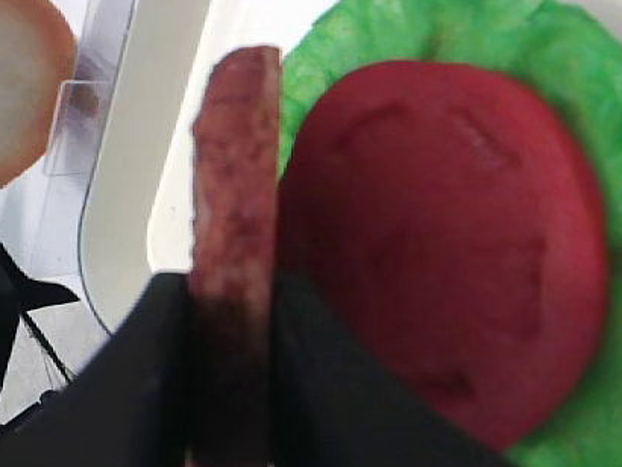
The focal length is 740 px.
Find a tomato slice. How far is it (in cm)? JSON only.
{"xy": [443, 203], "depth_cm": 14.7}
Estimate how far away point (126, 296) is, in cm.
27.9
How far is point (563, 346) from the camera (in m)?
0.131
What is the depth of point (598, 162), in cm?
13.0
